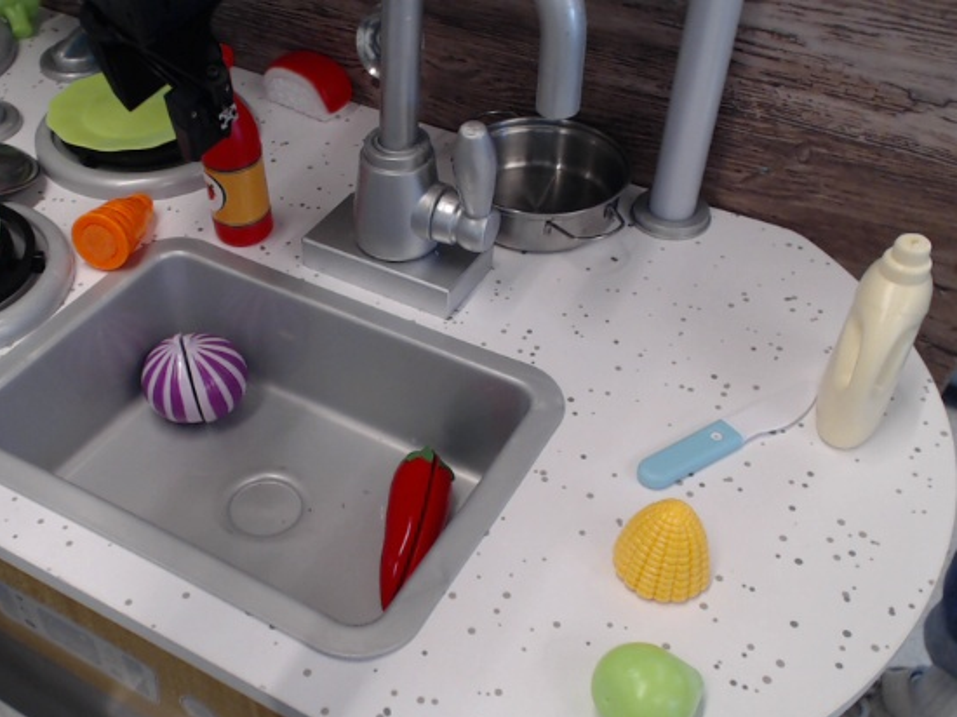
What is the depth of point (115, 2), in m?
0.454
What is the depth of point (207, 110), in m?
0.474
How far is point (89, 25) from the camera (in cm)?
48.7
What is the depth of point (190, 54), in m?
0.458
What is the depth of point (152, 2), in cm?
44.5
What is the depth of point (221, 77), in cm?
45.3
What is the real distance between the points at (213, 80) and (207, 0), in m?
0.045
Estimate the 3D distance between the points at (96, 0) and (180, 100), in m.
0.068
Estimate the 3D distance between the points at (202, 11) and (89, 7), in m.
0.059
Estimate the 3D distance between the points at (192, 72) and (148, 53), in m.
0.041
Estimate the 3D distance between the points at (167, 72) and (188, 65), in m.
0.028
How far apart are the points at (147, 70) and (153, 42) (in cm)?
7.5
